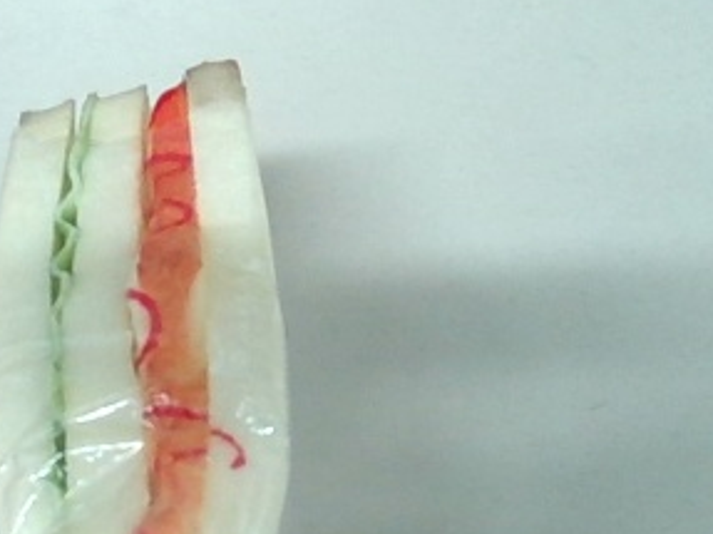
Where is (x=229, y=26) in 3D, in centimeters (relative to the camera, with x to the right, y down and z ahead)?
(-3.8, -7.1, 28.8)

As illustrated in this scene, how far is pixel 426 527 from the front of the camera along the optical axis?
320 mm

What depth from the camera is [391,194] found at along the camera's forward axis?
0.987ft

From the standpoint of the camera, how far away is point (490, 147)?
0.30 meters

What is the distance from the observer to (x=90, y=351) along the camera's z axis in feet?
0.44

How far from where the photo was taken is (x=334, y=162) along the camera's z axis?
0.30m

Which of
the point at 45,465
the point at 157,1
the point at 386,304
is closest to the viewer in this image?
the point at 45,465

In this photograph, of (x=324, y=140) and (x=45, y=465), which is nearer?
(x=45, y=465)

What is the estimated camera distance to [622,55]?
11.84 inches

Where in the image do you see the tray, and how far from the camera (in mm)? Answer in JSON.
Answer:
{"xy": [599, 229], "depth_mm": 309}

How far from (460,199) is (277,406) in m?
0.18

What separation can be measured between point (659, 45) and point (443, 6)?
64 mm

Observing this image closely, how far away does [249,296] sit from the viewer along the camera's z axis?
14.2 cm

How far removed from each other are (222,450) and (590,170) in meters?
0.20

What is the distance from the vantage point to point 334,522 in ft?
1.04

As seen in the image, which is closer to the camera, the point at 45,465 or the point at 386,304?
the point at 45,465

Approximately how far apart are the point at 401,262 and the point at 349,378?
4.1 cm

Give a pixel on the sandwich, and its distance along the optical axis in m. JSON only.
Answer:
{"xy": [132, 403], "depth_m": 0.132}

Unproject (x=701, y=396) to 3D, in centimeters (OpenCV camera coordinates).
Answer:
(10.7, 4.1, 32.0)
